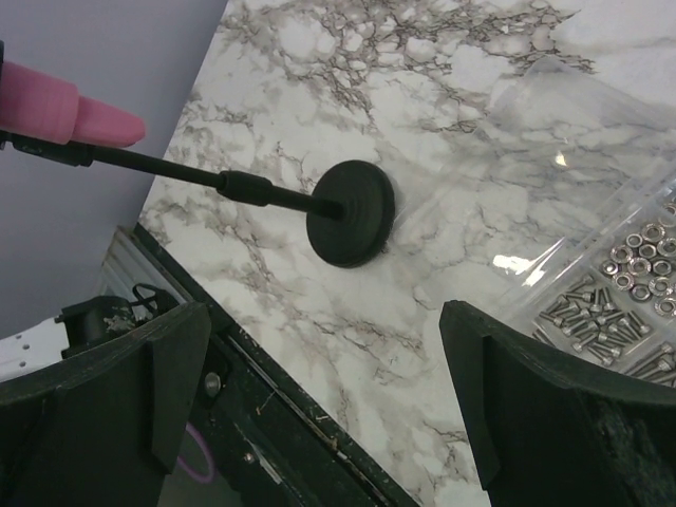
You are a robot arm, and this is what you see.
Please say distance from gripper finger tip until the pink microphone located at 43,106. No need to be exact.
17 centimeters.
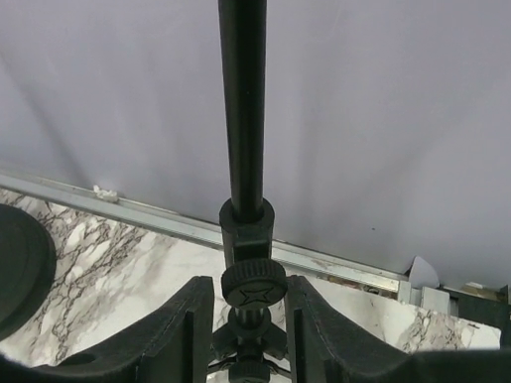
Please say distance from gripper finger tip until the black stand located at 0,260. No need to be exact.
21 centimeters.
